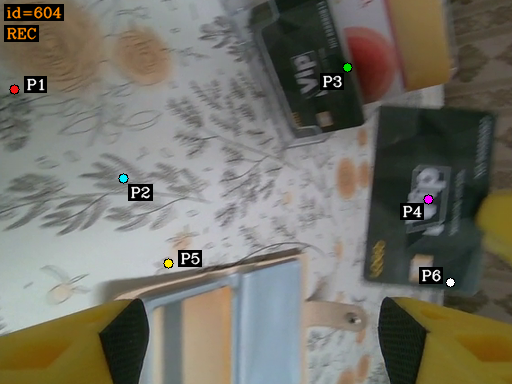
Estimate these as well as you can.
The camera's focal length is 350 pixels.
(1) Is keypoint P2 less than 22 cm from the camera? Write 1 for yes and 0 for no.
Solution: 1
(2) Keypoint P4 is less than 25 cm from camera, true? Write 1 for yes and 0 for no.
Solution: 1
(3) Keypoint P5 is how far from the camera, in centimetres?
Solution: 18.7 cm
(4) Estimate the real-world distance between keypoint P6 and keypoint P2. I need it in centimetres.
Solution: 16.1 cm
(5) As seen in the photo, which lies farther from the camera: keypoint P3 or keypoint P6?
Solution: Keypoint P3
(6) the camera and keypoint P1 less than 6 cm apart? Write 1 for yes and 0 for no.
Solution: 0
